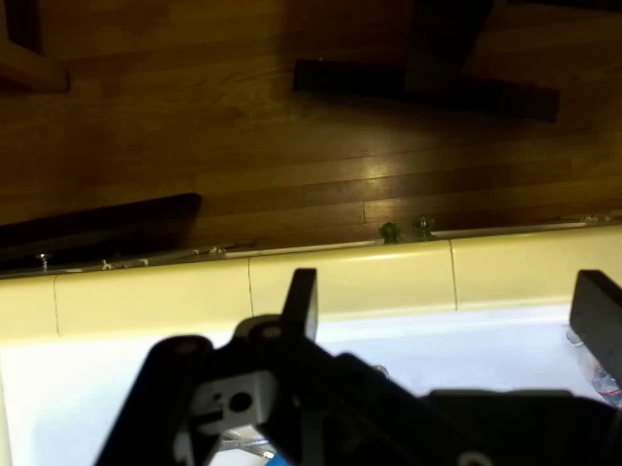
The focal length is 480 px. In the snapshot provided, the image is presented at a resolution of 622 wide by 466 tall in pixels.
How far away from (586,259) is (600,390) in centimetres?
24.5

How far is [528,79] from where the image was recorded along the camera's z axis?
1.195 m

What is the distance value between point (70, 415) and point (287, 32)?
1105 mm

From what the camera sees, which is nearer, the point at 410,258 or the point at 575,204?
the point at 410,258

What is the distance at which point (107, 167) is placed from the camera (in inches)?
55.83

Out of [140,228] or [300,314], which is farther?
[140,228]

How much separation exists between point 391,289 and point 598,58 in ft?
3.826

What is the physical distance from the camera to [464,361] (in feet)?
1.705

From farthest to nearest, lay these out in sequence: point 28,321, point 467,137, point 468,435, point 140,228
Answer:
point 467,137, point 140,228, point 28,321, point 468,435

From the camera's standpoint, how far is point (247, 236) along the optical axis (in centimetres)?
134.1

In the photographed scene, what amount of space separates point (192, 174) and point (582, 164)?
1049mm

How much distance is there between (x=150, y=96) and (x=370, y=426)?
1.448m

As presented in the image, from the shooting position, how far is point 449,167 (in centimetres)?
123.7

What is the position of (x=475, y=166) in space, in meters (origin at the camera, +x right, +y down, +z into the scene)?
(0.436, -0.177, 1.224)

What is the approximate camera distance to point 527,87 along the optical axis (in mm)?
1098

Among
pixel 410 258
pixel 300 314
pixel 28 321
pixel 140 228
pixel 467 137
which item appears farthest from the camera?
pixel 467 137

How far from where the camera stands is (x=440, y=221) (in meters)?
1.242

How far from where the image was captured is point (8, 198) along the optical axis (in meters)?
1.483

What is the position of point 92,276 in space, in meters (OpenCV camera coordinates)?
(-0.172, 0.035, 0.396)

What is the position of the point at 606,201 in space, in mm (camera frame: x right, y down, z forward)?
(761, -81, 1164)

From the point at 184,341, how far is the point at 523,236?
0.977 feet

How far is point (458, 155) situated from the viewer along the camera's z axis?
4.042 ft

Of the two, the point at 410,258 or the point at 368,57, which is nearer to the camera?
the point at 410,258
